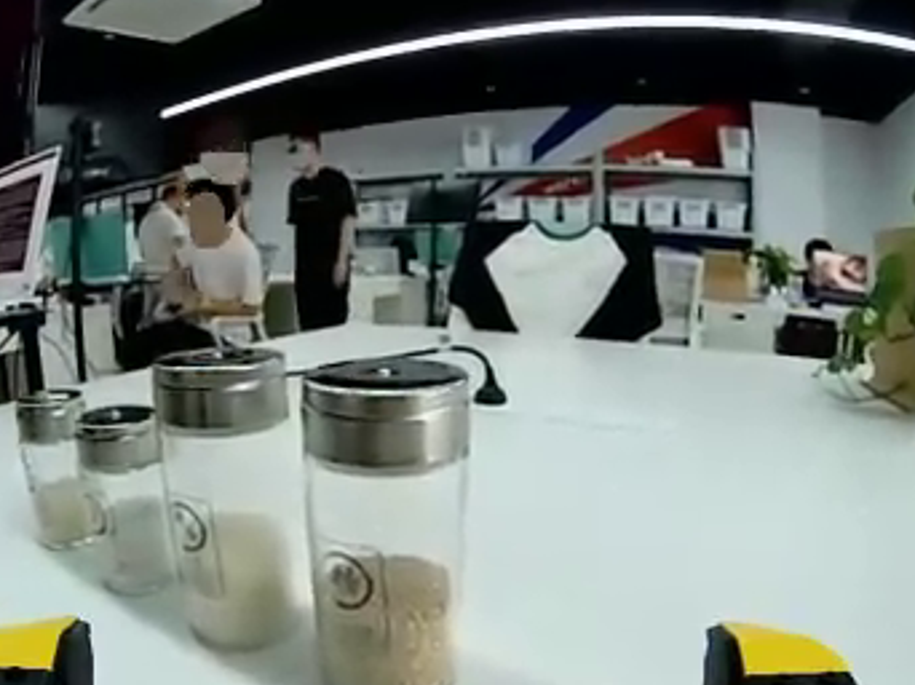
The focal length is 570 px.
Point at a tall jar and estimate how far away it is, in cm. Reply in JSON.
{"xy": [383, 418], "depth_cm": 15.6}
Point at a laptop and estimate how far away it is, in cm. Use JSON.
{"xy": [9, 202], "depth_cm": 76.9}
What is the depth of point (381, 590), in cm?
16.7
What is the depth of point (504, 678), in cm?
19.7
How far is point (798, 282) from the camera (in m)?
2.334
